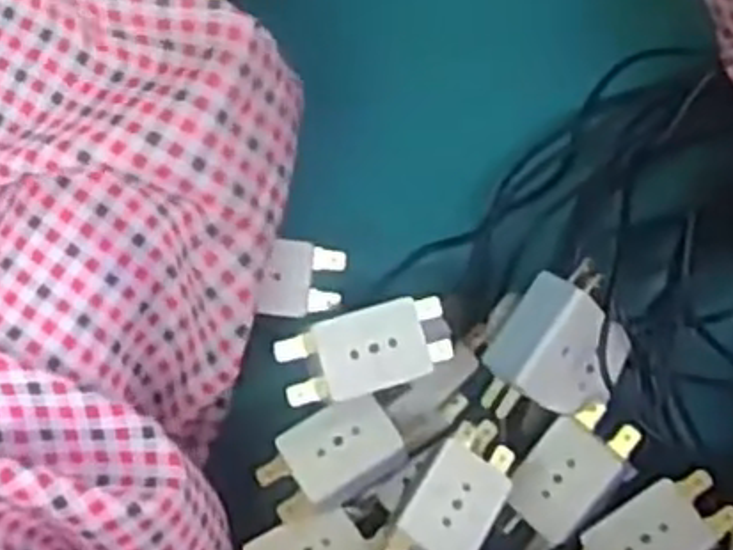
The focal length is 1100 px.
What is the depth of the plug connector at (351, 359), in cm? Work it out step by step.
Endpoints: (275, 359), (443, 311)
Physical size ≈ 5.9 cm
Size in pixels = √((443 − 275)² + (359 − 311)²) = 175 px
Depth = focal length × physical size ÷ size in pixels = 1100 × 5.9 ÷ 175 = 37.1 cm
